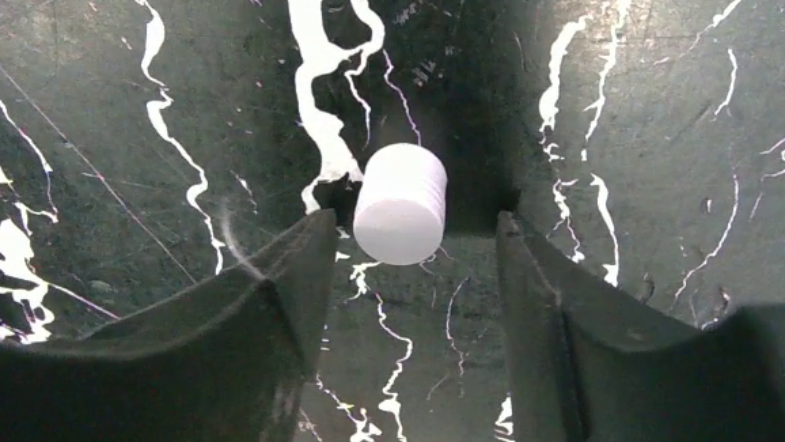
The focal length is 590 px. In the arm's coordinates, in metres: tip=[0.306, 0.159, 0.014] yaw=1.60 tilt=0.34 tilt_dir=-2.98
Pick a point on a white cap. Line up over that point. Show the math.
White cap: at (401, 210)
Where the gripper would land: (412, 223)
Error right in the image ≈ -0.001 m
Error up in the image ≈ 0.017 m
Image right, in the arm's axes = (cos(yaw), sin(yaw)) = (cos(1.60), sin(1.60)) = (-0.029, 1.000)
Image up, in the arm's axes = (-sin(yaw), cos(yaw)) = (-1.000, -0.029)
Move = error right × image right + error up × image up = -0.001 × (-0.029, 1.000) + 0.017 × (-1.000, -0.029) = (-0.017, -0.001) m
Goal = tip + move = (0.306, 0.159) + (-0.017, -0.001) = (0.289, 0.158) m
Length of the move = √((-0.017)² + (-0.001)²) = 0.017 m
Already lined up (within 0.02 m)? 0.017 < 0.02, so yes
